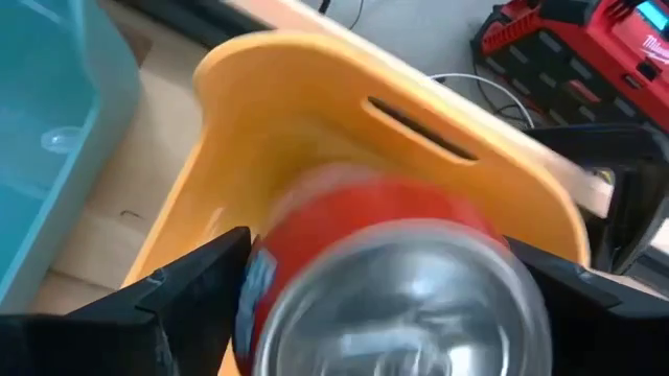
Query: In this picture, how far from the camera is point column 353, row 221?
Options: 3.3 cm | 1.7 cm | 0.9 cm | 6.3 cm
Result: 6.3 cm
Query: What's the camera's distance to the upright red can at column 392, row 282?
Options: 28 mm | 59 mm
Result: 59 mm
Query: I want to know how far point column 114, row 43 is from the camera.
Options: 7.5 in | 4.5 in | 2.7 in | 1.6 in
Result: 4.5 in
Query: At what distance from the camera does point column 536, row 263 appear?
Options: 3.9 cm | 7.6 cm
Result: 7.6 cm
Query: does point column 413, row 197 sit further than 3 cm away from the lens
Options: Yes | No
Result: Yes
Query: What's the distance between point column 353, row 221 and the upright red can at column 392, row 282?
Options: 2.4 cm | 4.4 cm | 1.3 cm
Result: 1.3 cm
